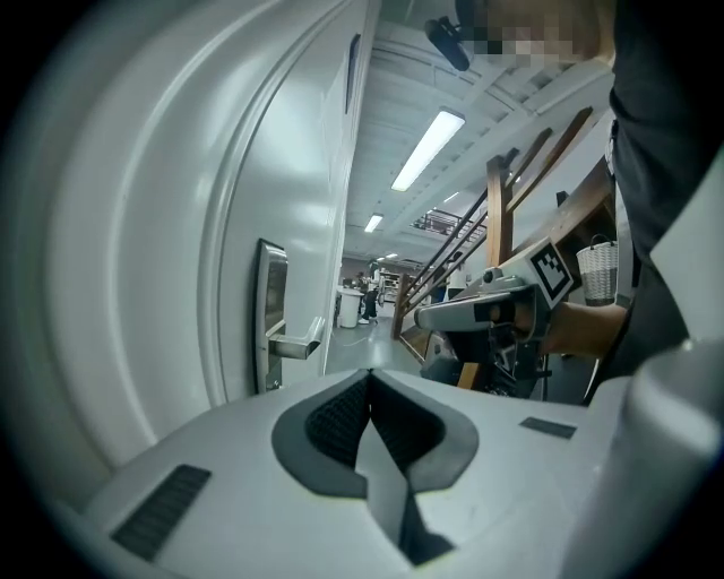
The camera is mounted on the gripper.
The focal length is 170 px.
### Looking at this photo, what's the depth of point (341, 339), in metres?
About 2.949 metres from the camera.

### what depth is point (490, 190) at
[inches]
Close to 45.8 inches.

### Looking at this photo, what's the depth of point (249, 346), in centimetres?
Maybe 16.1 centimetres.

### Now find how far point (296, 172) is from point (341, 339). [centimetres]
roughly 296.5 centimetres

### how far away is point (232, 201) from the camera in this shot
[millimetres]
103 millimetres.

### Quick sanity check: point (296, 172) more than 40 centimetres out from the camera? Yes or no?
No

